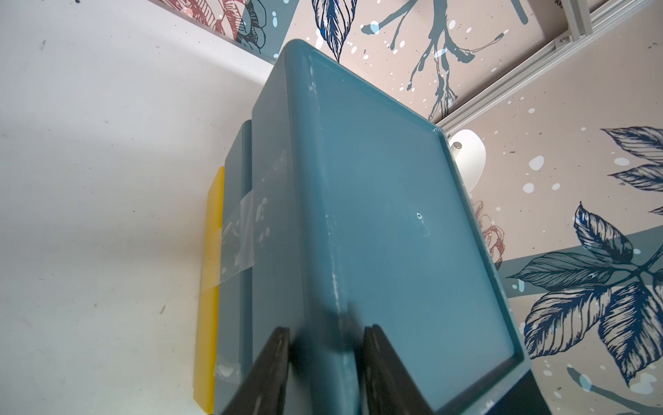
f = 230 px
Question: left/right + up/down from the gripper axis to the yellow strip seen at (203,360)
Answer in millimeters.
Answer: Move the gripper 112 millimeters to the left and 126 millimeters down.

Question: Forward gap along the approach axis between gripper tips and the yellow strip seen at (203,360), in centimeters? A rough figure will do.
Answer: Close to 6 centimeters.

